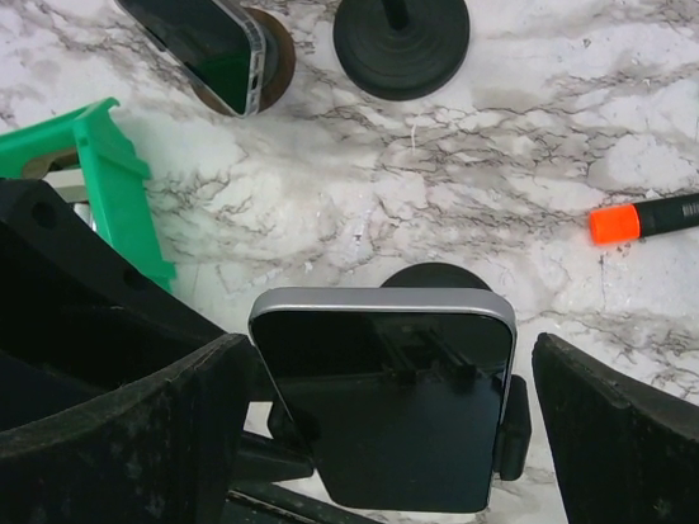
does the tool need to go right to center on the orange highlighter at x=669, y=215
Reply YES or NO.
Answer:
YES
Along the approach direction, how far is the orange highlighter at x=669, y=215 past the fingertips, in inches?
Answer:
7.8
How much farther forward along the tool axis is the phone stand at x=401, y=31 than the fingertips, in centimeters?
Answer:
32.6
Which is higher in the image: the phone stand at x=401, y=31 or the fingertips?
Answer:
the phone stand at x=401, y=31
